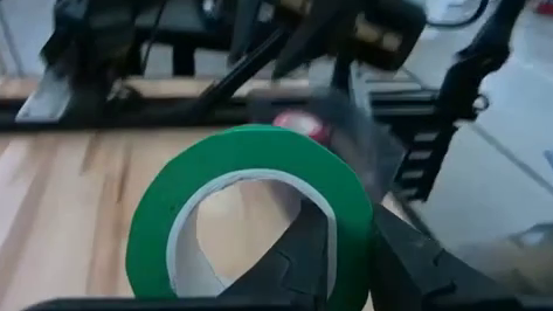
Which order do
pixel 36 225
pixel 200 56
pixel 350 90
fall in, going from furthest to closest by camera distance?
pixel 200 56 > pixel 350 90 > pixel 36 225

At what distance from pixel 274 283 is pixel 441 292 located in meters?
0.027

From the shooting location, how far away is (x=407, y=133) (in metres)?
0.672

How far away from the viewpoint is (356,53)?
283 millimetres

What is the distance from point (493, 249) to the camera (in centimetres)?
68.7

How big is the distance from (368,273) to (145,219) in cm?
5.7

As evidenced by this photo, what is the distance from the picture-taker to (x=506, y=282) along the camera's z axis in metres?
0.628

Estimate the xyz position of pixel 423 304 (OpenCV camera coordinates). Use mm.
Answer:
(24, 24, 60)

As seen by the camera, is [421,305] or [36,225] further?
[36,225]

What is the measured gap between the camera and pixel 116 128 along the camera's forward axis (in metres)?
0.554

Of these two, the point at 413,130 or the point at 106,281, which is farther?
the point at 413,130

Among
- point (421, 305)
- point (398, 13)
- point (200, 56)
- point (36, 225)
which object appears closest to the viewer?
point (421, 305)

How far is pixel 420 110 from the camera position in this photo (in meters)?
0.666

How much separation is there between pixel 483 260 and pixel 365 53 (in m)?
0.576

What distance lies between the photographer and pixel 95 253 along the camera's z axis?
0.374 metres

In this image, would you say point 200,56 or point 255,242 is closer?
point 255,242

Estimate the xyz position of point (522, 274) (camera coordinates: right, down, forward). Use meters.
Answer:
(0.438, 0.212, 0.634)

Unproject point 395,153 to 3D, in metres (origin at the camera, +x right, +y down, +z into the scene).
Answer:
(0.138, -0.002, 0.427)

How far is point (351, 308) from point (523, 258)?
0.727m

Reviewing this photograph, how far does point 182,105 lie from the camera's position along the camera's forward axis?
58.9 centimetres

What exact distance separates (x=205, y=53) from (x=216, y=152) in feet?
2.472

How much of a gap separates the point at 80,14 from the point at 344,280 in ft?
1.531

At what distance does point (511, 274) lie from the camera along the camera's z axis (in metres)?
0.638
